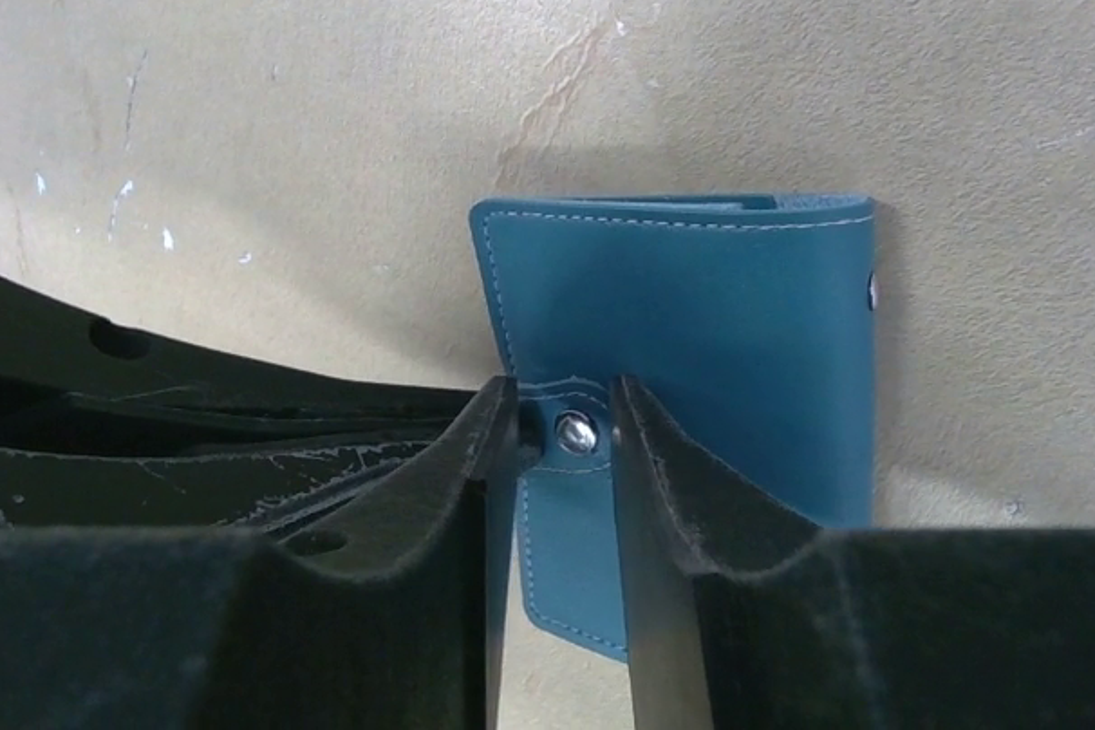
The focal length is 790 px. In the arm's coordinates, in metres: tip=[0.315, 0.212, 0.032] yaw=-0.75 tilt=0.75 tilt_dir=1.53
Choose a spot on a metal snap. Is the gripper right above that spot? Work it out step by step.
Metal snap: pixel (575, 432)
Going straight down, the gripper lands at: (582, 375)
Offset right in the picture ~ -0.001 m
Offset up in the picture ~ -0.012 m
Picture right, in the arm's axes = (cos(yaw), sin(yaw)) = (cos(-0.75), sin(-0.75)) = (0.732, -0.682)
Picture up, in the arm's axes = (-sin(yaw), cos(yaw)) = (0.682, 0.732)
Move = offset right * picture right + offset up * picture up = -0.001 * (0.732, -0.682) + (-0.012) * (0.682, 0.732) = (-0.009, -0.008) m
Target = tip + move = (0.315, 0.212) + (-0.009, -0.008) = (0.306, 0.204) m
Distance to move = sqrt((-0.009)**2 + (-0.008)**2) = 0.012 m
Lined up (within 0.02 m)? 0.012 < 0.02, so yes
